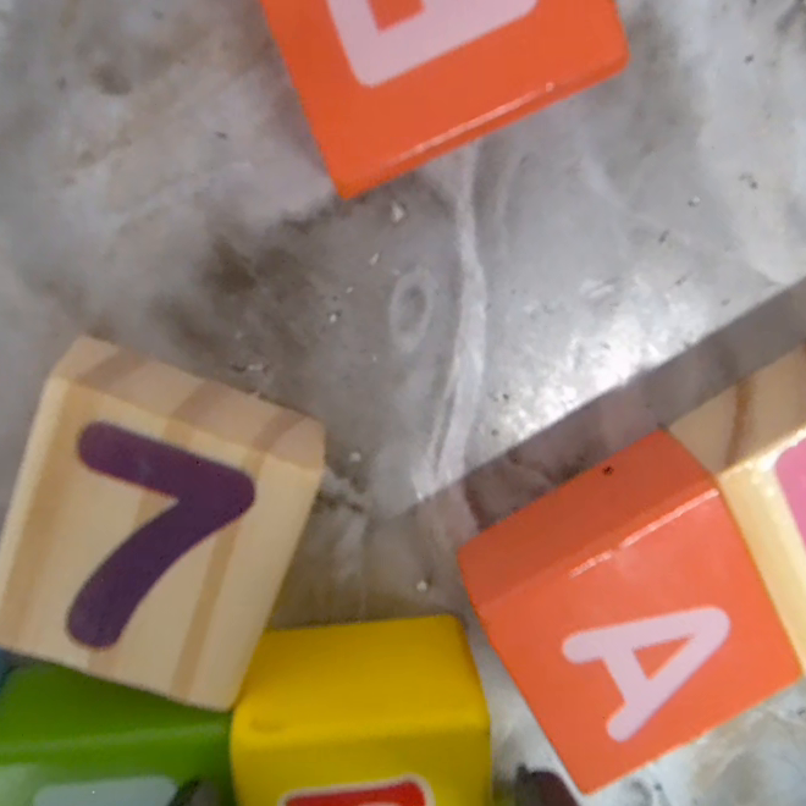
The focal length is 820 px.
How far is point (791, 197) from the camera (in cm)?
9.6
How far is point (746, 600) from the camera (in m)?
0.094
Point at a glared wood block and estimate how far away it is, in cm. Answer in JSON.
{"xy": [165, 482], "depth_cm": 8.5}
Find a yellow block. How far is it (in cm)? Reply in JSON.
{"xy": [360, 711], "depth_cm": 9.1}
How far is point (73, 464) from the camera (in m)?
0.084
